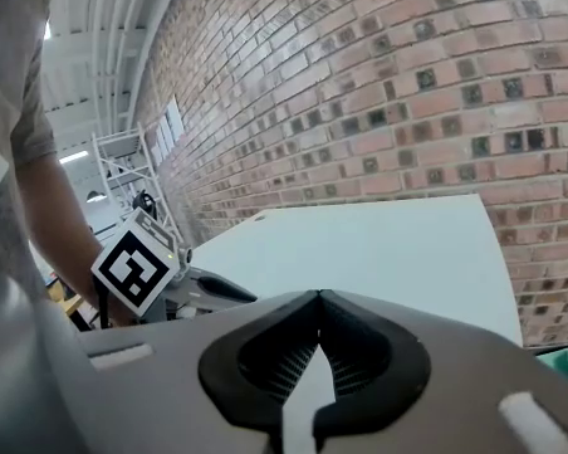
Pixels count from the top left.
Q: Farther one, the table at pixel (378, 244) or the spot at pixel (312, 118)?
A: the spot at pixel (312, 118)
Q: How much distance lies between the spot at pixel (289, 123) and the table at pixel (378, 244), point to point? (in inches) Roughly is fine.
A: around 19 in
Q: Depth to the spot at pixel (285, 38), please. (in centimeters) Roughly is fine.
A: around 43 cm
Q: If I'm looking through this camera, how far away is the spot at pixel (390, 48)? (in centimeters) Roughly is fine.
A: around 28 cm
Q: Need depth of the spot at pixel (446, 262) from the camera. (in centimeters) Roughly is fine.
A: around 20 cm
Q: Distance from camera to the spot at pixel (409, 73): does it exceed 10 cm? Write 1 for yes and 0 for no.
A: 1
